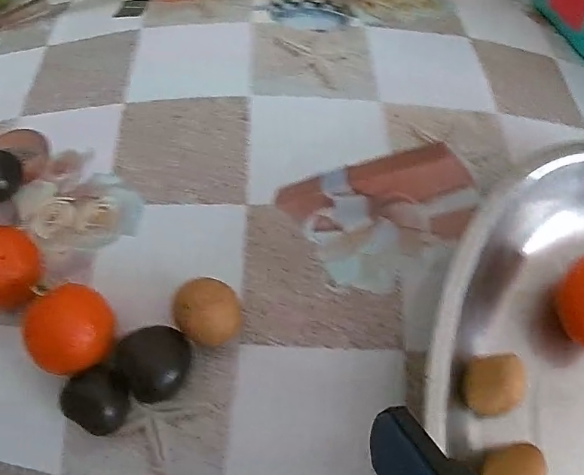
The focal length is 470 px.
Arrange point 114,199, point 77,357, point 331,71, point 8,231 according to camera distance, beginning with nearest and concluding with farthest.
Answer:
point 77,357, point 8,231, point 114,199, point 331,71

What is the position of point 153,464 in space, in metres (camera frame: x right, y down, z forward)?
(-0.050, 0.086, 0.155)

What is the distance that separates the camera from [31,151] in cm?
21.8

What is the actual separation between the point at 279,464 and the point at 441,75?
212 millimetres

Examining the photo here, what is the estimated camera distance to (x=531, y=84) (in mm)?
243

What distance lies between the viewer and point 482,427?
161 millimetres

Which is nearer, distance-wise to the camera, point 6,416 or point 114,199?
point 6,416

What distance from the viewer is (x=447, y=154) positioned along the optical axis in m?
0.217

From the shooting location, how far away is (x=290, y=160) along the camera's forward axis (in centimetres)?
21.2

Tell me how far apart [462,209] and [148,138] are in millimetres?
154

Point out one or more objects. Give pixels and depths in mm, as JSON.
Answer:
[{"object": "steel dish", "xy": [473, 244], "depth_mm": 162}, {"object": "brown fruit", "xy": [207, 310], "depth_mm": 160}]

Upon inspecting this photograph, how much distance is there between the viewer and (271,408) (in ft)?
0.547

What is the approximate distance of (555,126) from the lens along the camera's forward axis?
23.0 centimetres

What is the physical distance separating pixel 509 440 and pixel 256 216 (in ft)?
0.471

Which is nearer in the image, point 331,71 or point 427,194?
point 427,194

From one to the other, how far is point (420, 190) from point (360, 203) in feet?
0.100

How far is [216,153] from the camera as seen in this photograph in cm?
21.4

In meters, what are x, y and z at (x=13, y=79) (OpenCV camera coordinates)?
(-0.170, -0.106, 0.243)
